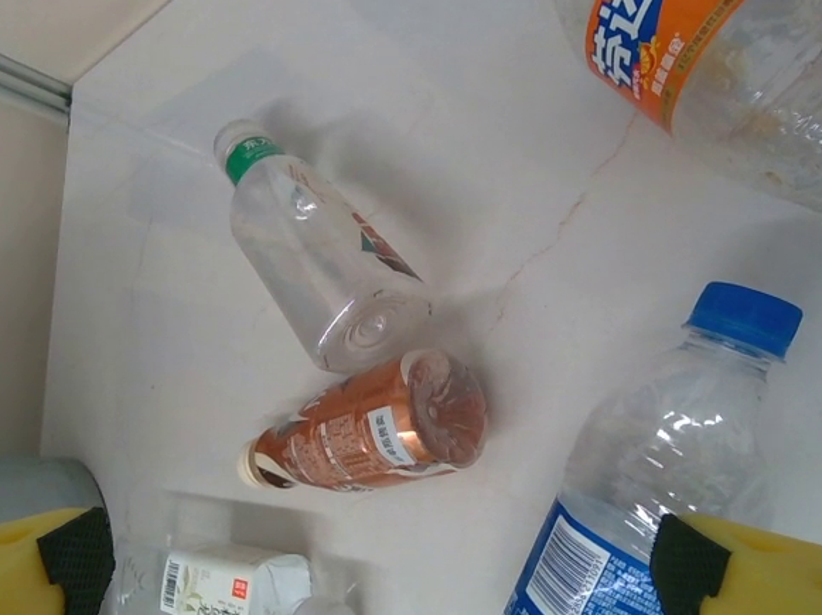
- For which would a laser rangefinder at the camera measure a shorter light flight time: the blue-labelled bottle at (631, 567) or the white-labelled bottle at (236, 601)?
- the blue-labelled bottle
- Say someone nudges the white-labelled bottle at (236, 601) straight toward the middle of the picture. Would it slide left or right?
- right
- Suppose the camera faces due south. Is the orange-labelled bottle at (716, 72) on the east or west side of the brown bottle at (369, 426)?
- west
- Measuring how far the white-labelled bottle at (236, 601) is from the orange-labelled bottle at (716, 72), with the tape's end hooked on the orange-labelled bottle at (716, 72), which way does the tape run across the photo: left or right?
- left
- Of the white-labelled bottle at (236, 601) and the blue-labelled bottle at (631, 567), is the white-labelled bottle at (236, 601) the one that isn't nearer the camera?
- yes
